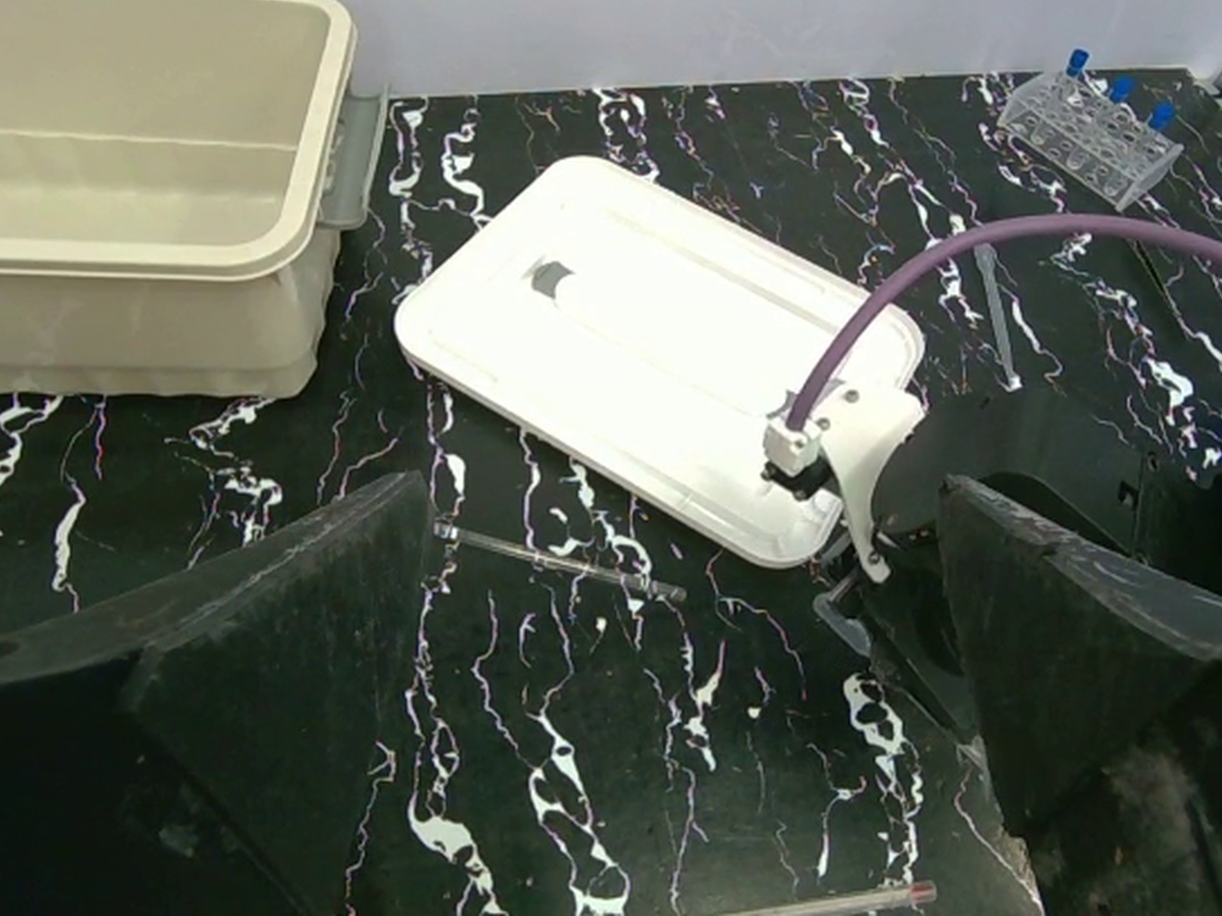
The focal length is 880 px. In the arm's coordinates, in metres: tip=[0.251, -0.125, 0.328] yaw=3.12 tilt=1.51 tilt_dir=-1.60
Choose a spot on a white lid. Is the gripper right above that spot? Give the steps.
White lid: at (613, 318)
Where the gripper would land: (584, 837)
Gap right in the image ≈ -0.007 m (as if seen from straight overhead; perspective puts the point's pixel right of the landing spot)
Gap up in the image ≈ 0.306 m
Image right, in the arm's axes = (cos(yaw), sin(yaw)) = (cos(3.12), sin(3.12)) = (-1.000, 0.022)
Image up, in the arm's axes = (-sin(yaw), cos(yaw)) = (-0.022, -1.000)
Move = gap right × image right + gap up × image up = -0.007 × (-1.000, 0.022) + 0.306 × (-0.022, -1.000) = (0.000, -0.306) m
New position = tip + move = (0.251, -0.125) + (0.000, -0.306) = (0.251, -0.431) m
Distance to move = √(0.000² + (-0.306)²) = 0.306 m
Lined up (within 0.02 m)? 0.306 ≥ 0.02, so no
